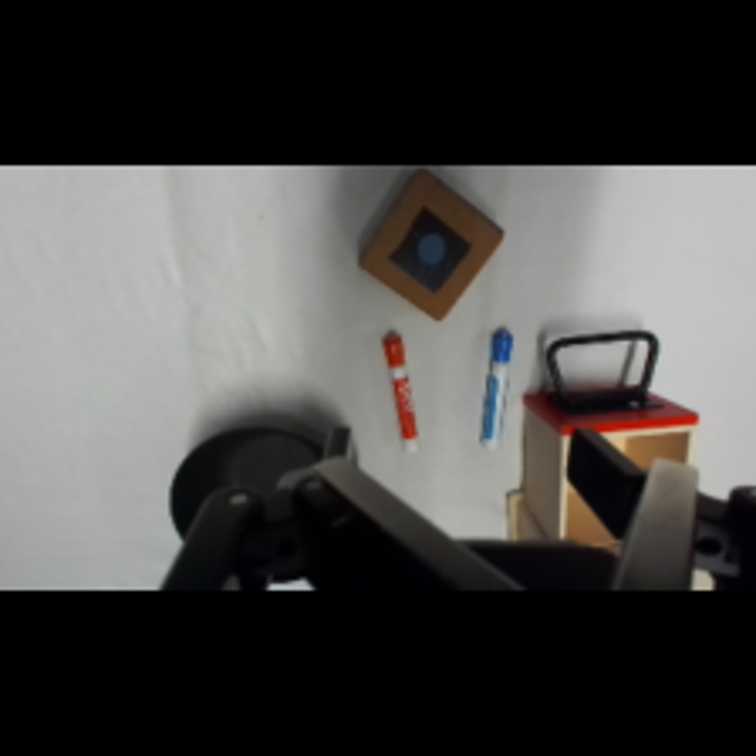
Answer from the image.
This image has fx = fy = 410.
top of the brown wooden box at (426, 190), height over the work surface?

Its top is 0.038 meters up.

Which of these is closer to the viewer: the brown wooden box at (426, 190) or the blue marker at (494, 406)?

It's the brown wooden box.

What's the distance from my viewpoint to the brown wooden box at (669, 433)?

The camera is 0.392 meters from the brown wooden box at (669, 433).

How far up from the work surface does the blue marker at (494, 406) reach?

It stands 0.017 meters high.

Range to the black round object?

Its depth is about 0.436 meters.

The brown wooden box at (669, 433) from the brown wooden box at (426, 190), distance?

My estimate is 0.322 meters.

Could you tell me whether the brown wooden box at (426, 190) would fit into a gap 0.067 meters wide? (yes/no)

no

